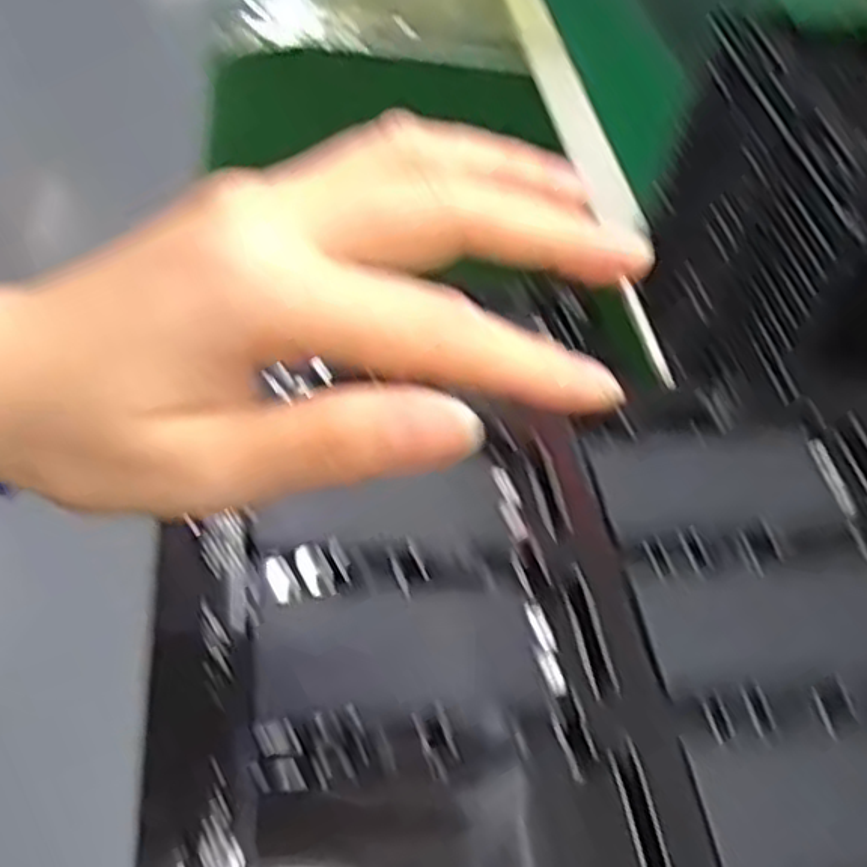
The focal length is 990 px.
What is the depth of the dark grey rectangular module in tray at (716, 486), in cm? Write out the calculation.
Edges: (599, 493), (823, 476)
True span ≈ 8.0 cm
Span in the image = √((823 − 599)² + (493 − 476)²) = 225 px
Distance = focal length × true span / span in the image = 990 × 8.0 / 225 = 35.2 cm
